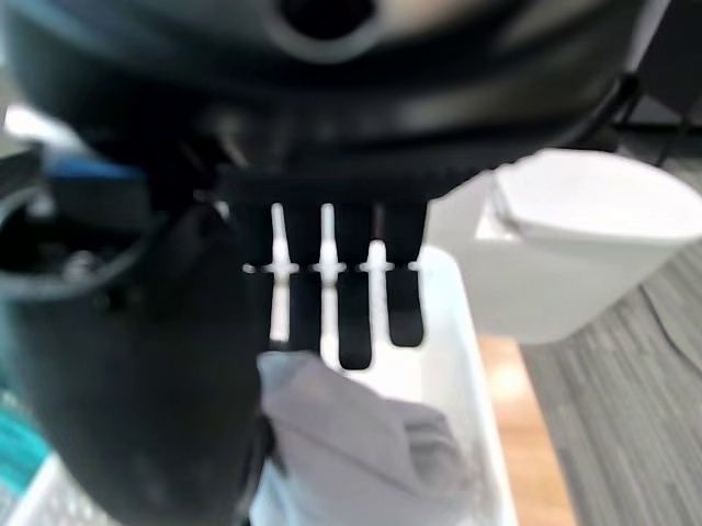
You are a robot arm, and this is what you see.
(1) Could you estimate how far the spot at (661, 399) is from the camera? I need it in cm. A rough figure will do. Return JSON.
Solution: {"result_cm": 81}
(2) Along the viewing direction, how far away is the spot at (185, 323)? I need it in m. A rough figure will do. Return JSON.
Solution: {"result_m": 0.07}
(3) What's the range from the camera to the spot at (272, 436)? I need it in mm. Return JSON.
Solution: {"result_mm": 111}
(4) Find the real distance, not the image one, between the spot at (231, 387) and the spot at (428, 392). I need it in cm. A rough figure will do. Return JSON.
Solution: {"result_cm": 27}
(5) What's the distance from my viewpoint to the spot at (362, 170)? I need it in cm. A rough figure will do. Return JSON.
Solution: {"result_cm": 7}
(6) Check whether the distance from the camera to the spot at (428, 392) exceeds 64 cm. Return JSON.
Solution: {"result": false}
